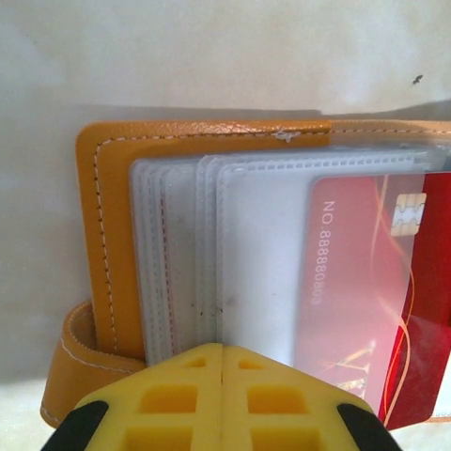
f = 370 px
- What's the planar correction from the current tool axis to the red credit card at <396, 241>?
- right by 4.3 cm and up by 2.9 cm
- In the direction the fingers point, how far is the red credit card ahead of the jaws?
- about 1.2 cm
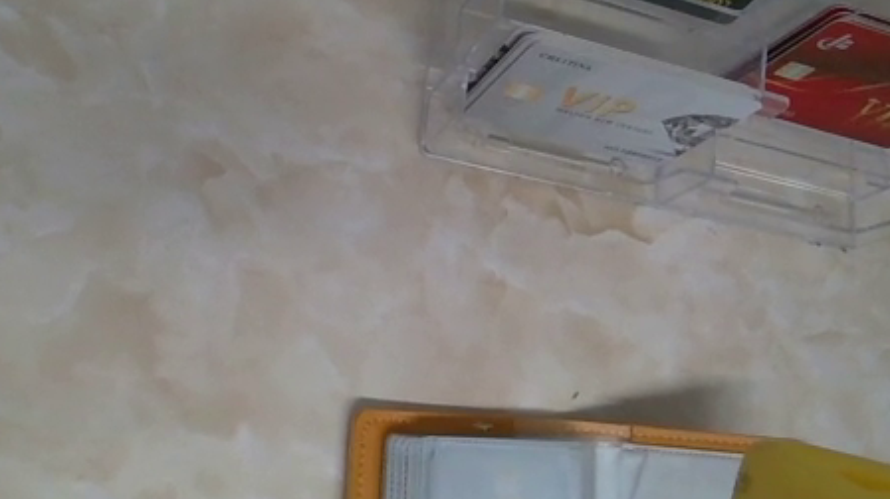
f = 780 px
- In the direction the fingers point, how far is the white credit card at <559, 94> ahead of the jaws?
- about 17.7 cm
